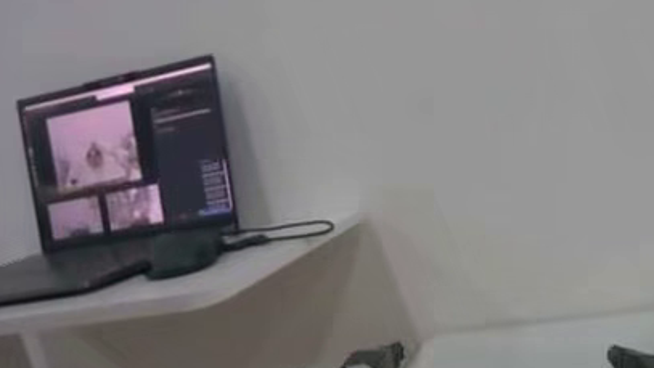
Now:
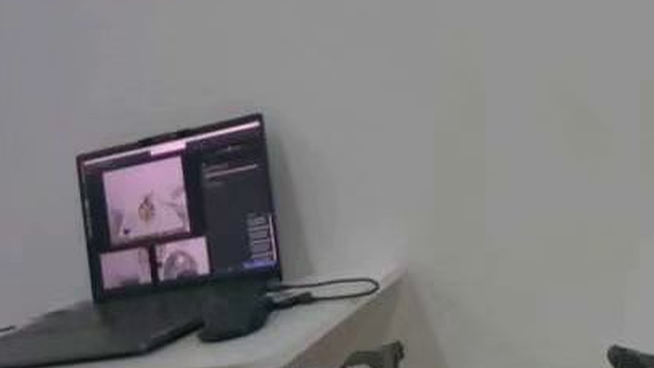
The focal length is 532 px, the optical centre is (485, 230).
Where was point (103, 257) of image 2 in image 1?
[51, 207]
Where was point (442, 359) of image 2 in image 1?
[404, 304]
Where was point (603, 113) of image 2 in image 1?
[562, 54]
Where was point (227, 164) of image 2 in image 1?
[178, 109]
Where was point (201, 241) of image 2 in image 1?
[153, 189]
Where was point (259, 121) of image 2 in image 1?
[210, 63]
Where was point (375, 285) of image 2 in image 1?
[330, 225]
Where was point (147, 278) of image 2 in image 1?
[98, 228]
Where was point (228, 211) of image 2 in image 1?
[181, 157]
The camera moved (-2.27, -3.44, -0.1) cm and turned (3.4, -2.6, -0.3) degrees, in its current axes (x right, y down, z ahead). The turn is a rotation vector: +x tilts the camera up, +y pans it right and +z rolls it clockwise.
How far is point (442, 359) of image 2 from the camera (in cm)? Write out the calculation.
Same point in image 1: (404, 304)
Lens distortion: small
Corrected for the turn = (404, 304) rotated by (-3.4, 2.6, 0.3) degrees = (427, 336)
Disparity in y = 336 - 359 = -23 px
Pixels from centre = 336 - 230 = 106 px
Depth = (focal length * move down - pixels from centre * move ahead) / disparity = (532 * (-3.44) - 106 * (-0.1)) / (-23) = (-1830.08 - (-10.6)) / (-23) = -1819.48 / (-23) = 79.1 cm
